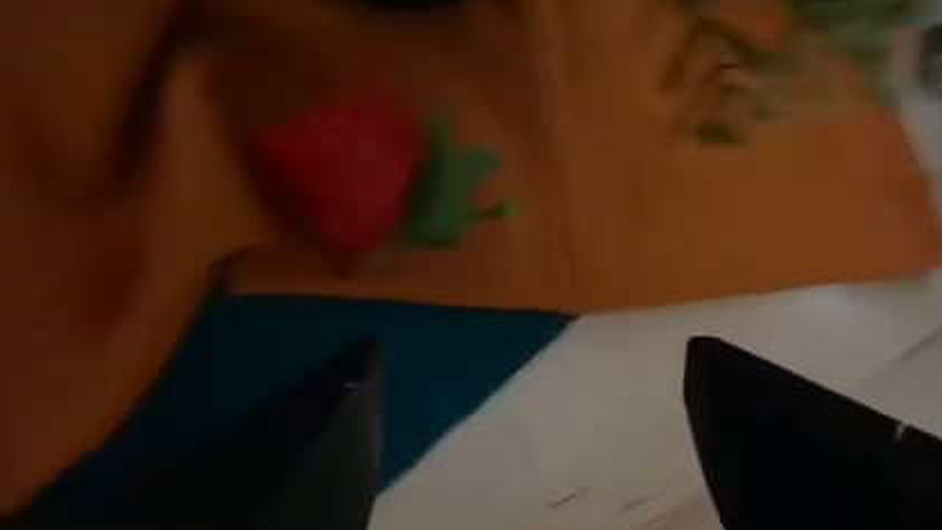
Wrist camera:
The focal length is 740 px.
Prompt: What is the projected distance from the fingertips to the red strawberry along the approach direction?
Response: Roughly 4.2 cm.

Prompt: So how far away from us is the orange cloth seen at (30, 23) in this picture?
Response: I'd say 12.3 cm.

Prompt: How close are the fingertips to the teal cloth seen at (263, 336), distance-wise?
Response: 6.6 cm away.

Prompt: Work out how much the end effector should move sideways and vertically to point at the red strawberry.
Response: 3.5 cm left and 2.5 cm up in the end effector's frame.

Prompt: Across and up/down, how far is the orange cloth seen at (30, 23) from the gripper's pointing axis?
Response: In the gripper frame, pointing the fingers straight at the orange cloth seen at (30, 23) calls for a shift of 8.5 cm left and 4.9 cm up.

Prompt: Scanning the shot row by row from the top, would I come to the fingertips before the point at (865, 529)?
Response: Yes.

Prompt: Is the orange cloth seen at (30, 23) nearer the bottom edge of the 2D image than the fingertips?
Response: No.

